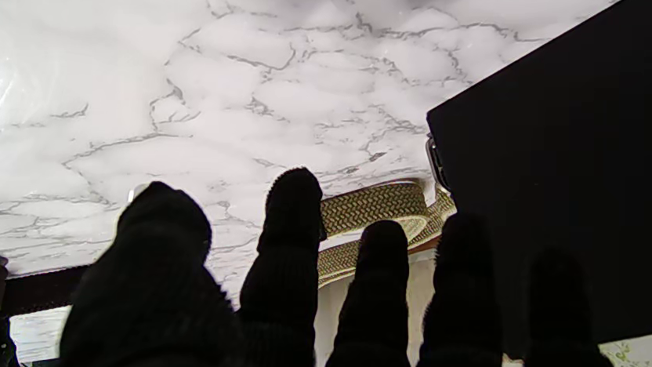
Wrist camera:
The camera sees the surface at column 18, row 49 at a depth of 15.9 cm.
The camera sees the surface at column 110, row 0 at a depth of 14.6 cm.
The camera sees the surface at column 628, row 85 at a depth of 18.4 cm.
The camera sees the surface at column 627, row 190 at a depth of 18.1 cm.
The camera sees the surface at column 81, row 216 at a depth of 30.2 cm.
